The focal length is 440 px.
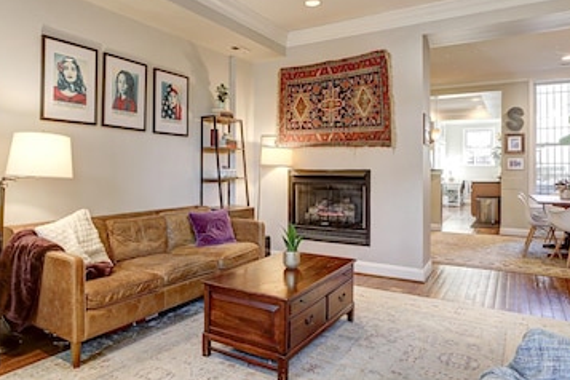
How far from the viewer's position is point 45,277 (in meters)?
2.74

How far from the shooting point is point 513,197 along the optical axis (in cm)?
851

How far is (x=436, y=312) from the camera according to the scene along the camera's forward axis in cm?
392

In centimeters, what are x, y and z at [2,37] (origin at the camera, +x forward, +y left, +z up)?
(295, 206, 111)

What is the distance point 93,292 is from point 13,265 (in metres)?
0.65

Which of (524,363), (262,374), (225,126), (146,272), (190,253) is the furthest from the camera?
(225,126)

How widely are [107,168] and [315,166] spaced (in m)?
2.56

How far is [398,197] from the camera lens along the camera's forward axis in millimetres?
5024

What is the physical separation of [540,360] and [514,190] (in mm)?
7641

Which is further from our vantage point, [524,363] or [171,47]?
[171,47]

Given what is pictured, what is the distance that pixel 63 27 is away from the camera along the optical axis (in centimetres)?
337

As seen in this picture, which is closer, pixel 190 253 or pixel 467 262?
pixel 190 253

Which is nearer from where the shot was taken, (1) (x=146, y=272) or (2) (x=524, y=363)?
(2) (x=524, y=363)

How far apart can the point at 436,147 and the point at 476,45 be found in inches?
340

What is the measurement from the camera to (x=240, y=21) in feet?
15.0

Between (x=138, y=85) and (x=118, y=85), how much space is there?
0.77ft

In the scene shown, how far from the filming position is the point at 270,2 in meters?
4.39

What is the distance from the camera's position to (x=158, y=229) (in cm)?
400

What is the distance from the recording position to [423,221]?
4.95 meters

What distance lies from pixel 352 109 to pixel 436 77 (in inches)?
137

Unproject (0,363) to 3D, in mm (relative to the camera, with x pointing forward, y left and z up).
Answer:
(2627, 1762, -1065)

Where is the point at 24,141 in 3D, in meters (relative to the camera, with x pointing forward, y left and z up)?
(2.76, 1.74, 0.33)

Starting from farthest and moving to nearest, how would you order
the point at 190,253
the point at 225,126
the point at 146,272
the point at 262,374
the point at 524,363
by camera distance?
the point at 225,126
the point at 190,253
the point at 146,272
the point at 262,374
the point at 524,363
